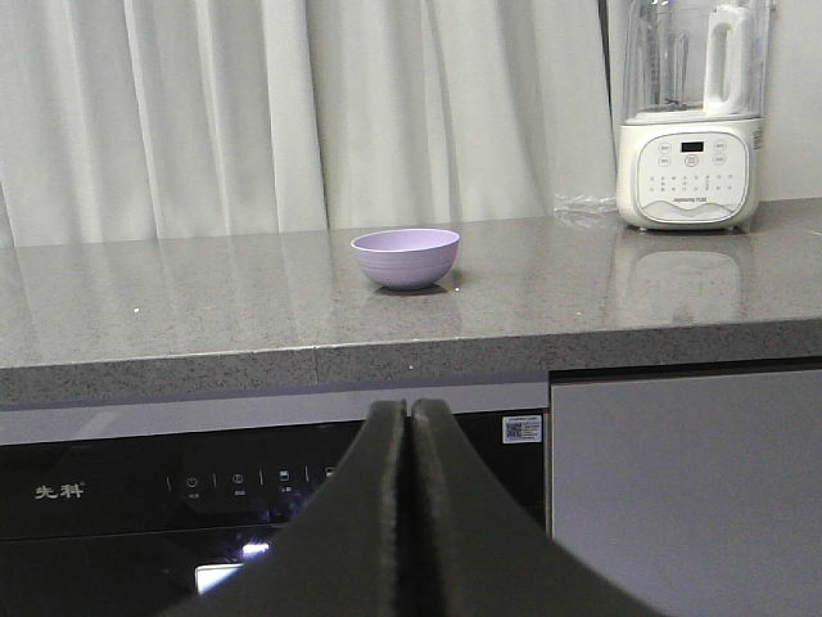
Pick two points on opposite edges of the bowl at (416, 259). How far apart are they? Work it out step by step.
True size ≈ 11.3 cm
Opposite edges: (357, 259), (454, 259)
Size in the image = 454 − 357 = 97 px
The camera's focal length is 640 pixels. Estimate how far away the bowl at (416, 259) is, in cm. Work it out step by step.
Depth = focal length × true size / size in the image = 640 × 11.3 / 97 = 74.6 cm
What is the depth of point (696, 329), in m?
0.60
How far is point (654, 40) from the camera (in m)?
1.07
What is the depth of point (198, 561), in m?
0.69
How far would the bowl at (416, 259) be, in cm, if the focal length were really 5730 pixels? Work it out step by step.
Depth = focal length × true size / size in the image = 5730 × 11.3 / 97 = 667.5 cm
